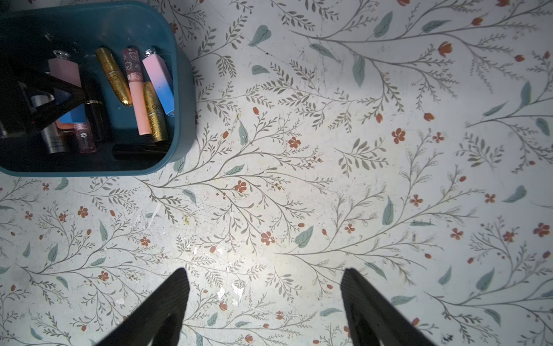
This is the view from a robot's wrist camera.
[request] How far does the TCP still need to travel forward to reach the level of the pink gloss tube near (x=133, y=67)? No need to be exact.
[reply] 21 centimetres
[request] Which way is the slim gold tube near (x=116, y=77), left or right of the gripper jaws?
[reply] Left
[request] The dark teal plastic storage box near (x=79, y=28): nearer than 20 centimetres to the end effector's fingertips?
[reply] No
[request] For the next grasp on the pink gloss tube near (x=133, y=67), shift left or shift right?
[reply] Left
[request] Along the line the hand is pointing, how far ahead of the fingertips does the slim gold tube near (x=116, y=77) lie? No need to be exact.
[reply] 21 centimetres
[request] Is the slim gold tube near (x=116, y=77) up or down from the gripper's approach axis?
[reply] Up
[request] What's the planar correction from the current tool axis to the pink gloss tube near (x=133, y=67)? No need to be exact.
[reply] Left 17 centimetres and up 9 centimetres
